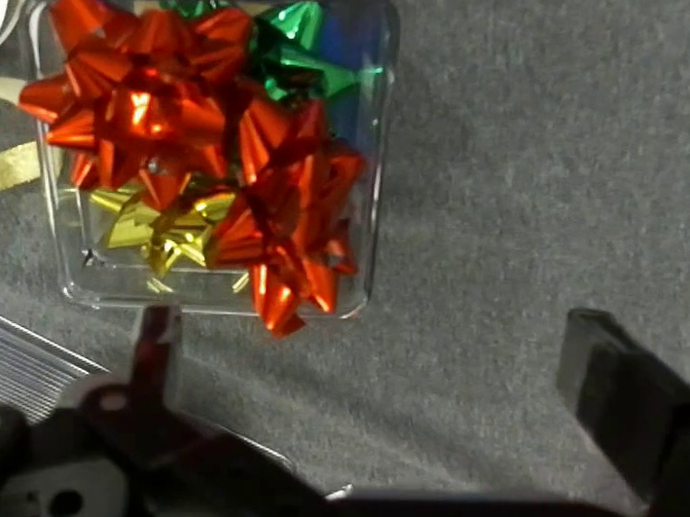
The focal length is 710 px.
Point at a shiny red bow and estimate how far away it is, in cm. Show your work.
Pixel: (133, 106)
Endpoints: (35, 82), (228, 113)
Apparent size = √((228 − 35)² + (113 − 82)²) = 195 px
Actual size ≈ 5.2 cm
Distance = focal length × actual size / apparent size = 710 × 5.2 / 195 = 18.9 cm
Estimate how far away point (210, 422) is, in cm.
39.0
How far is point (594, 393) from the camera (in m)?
0.15
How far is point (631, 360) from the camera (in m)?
0.13
